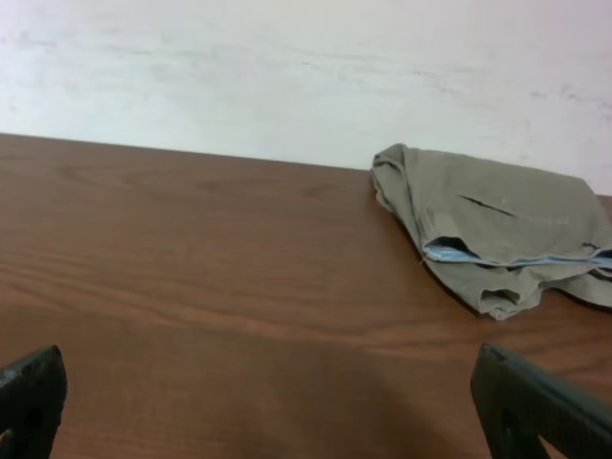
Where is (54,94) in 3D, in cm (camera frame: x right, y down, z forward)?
(-37.3, -19.9, 57.5)

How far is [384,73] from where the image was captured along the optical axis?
54.8 cm

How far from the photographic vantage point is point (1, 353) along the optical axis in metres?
0.28

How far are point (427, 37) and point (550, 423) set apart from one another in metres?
0.54

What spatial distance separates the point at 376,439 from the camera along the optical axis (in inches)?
10.53

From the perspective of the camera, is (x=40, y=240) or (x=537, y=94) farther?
(x=537, y=94)

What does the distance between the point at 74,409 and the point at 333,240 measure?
289mm

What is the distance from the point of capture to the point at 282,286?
38.1 centimetres

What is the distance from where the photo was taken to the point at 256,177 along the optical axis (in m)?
0.56

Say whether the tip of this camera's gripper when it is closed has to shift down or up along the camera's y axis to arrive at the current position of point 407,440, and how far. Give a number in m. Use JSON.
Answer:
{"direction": "down", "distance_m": 0.100}

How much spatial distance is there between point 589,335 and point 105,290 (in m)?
0.42

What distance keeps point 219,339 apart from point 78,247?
18.9cm

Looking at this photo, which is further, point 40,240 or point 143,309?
point 40,240

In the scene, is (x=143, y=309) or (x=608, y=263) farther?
(x=608, y=263)

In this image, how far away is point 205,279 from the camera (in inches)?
14.79

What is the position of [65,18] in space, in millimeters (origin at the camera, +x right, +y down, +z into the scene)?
(-322, -283, 521)

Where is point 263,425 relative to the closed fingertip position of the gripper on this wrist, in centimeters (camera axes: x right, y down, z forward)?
(-1.9, 9.2, 17.0)

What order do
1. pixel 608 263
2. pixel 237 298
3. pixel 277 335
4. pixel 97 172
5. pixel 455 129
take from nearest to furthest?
pixel 277 335 → pixel 237 298 → pixel 608 263 → pixel 97 172 → pixel 455 129

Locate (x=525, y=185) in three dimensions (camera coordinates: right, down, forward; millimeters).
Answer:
(277, -56, 551)

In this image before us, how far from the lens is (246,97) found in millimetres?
569

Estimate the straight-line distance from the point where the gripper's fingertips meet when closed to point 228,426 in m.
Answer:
0.19

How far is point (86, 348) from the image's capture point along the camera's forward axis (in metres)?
0.29

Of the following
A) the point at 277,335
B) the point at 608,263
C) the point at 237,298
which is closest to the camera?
the point at 277,335

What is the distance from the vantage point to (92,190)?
1.612 ft

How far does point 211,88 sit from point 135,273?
306 millimetres

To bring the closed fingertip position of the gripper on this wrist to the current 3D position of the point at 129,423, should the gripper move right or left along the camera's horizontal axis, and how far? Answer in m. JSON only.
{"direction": "left", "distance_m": 0.102}

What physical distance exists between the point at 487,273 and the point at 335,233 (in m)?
0.15
